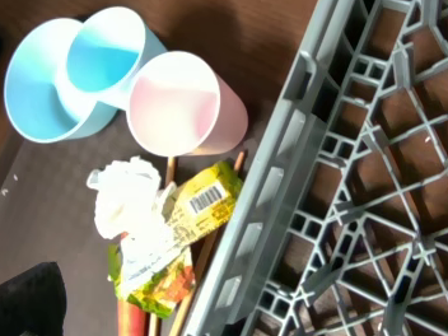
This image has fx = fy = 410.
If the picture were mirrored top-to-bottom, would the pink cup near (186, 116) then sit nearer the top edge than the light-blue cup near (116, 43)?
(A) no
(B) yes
(B)
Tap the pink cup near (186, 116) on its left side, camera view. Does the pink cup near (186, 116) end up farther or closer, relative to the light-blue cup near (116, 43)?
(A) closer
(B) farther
(B)
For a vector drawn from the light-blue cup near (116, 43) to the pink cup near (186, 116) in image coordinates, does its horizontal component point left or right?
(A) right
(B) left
(A)
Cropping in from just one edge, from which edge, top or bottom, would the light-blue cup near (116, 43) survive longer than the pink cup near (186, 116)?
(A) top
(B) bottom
(B)
